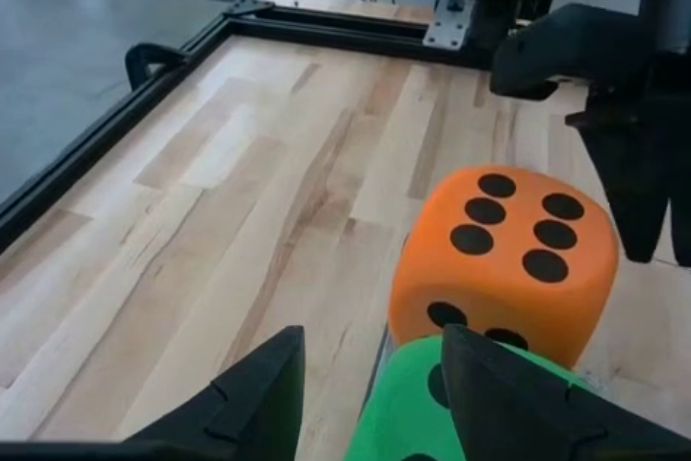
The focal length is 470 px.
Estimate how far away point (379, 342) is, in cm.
34.6
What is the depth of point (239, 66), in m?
0.62
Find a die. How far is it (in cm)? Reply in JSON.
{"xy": [506, 270], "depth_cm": 17.6}
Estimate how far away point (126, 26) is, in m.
2.94
